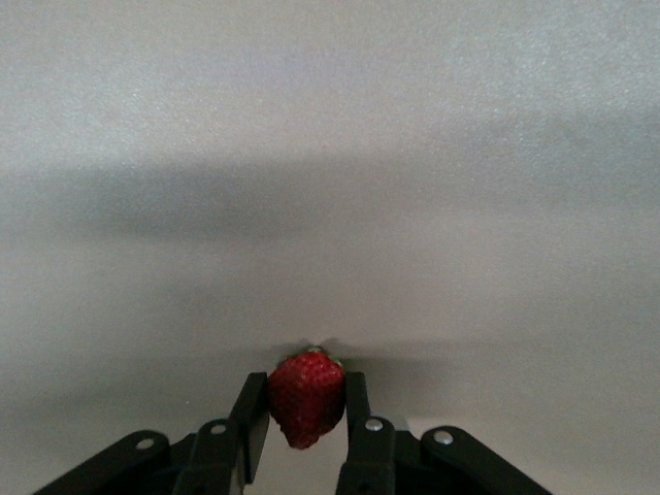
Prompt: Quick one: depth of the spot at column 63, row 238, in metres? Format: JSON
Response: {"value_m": 0.160}

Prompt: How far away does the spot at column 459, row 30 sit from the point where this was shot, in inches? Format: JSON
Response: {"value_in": 5.0}

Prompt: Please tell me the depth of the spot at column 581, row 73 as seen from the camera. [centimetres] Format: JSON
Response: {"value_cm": 12.7}

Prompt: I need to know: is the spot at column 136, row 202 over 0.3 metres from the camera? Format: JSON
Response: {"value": false}

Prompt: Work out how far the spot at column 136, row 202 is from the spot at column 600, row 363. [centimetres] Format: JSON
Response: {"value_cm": 19.0}

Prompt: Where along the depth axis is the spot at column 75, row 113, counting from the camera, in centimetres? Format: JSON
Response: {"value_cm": 14.5}

